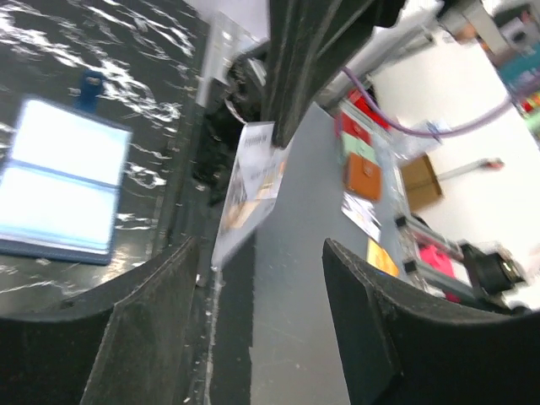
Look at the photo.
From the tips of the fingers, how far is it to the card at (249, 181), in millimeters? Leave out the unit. 33
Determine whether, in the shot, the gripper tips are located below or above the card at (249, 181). below
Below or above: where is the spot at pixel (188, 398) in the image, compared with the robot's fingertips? below
